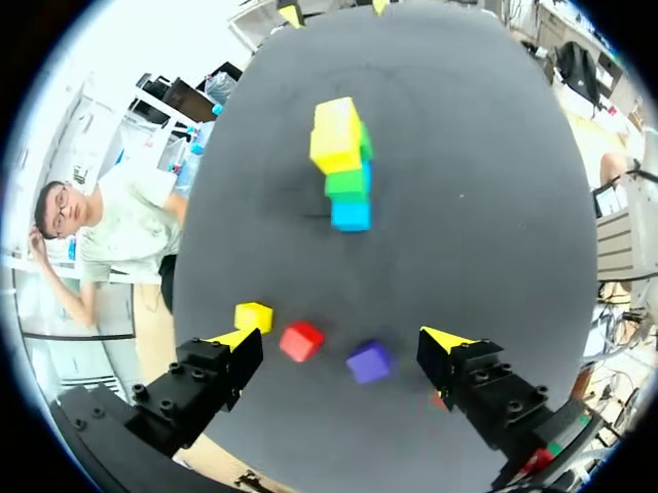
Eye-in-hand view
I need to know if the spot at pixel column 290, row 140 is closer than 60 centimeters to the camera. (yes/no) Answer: yes
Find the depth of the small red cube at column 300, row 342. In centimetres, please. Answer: 20
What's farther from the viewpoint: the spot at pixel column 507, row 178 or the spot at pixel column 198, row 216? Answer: spot at pixel column 198, row 216
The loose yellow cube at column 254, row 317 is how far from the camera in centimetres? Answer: 22
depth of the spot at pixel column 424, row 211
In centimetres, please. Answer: 21
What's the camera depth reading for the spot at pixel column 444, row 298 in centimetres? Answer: 19
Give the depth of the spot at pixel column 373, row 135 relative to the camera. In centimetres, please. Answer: 24
